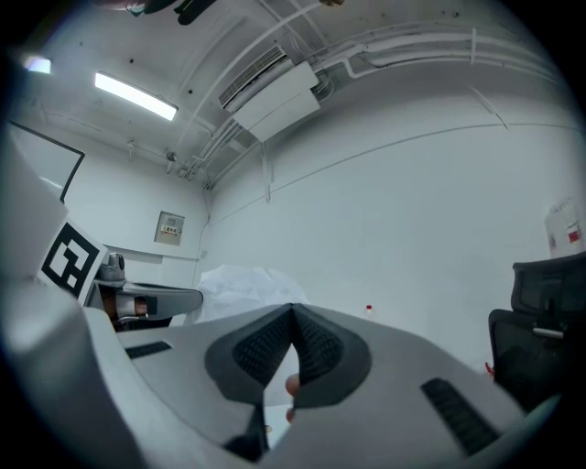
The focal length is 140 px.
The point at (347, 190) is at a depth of 102.6 centimeters.
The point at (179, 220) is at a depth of 206.8 centimeters.
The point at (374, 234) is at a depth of 85.6 centimeters.
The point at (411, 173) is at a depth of 76.1 centimeters.
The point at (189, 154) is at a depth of 185.3 centimeters.
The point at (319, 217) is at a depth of 112.3 centimeters.
